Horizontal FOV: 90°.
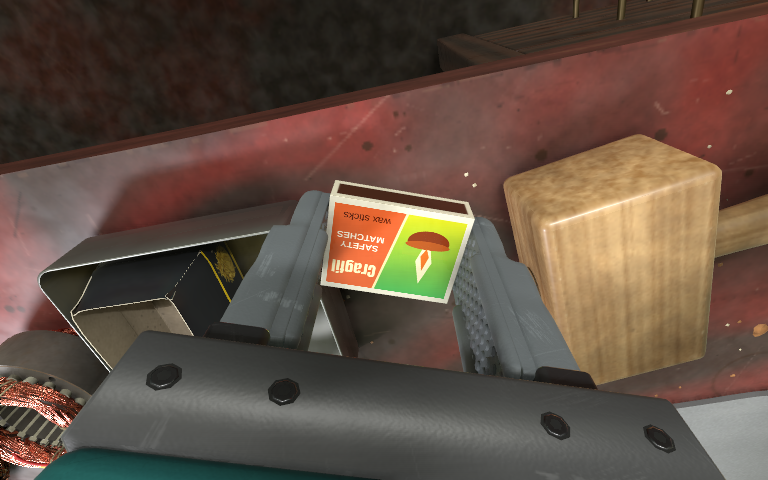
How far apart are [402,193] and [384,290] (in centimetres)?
3.9

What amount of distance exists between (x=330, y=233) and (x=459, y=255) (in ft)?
0.158

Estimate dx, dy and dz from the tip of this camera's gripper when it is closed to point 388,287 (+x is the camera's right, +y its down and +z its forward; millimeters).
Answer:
(-2, 21, -2)

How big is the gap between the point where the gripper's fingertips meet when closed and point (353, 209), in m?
0.026

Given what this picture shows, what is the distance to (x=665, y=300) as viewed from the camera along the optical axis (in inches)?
7.20

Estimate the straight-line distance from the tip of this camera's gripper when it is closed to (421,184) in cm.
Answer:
7.2

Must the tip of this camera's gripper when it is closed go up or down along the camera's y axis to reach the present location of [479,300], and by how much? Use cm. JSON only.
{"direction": "down", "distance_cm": 2.1}

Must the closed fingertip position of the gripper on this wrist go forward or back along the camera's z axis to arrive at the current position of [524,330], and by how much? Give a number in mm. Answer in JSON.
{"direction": "back", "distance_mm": 59}

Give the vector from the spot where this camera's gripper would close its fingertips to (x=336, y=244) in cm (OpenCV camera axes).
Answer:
(-2.1, 0.4, -1.2)

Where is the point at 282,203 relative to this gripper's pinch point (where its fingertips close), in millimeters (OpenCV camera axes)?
(-60, -18, 61)

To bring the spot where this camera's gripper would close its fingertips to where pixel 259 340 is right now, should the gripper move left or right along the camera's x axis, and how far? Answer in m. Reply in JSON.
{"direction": "left", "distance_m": 0.029}

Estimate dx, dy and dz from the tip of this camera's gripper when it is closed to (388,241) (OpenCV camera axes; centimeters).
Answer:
(-0.2, 0.2, -1.3)

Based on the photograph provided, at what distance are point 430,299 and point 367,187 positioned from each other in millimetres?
51

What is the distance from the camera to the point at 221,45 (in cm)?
86.0

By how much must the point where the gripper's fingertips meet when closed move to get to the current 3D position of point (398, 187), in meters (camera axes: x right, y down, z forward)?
(0.004, -0.028, 0.064)

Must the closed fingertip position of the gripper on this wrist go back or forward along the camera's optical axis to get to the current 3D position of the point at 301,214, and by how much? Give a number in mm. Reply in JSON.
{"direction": "back", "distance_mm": 27}

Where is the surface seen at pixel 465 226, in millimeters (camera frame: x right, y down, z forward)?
(29, -5, 136)

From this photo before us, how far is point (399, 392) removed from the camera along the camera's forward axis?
62 mm

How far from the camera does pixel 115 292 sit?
0.197m

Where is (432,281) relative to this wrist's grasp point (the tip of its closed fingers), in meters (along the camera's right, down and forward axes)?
(0.015, 0.018, -0.004)
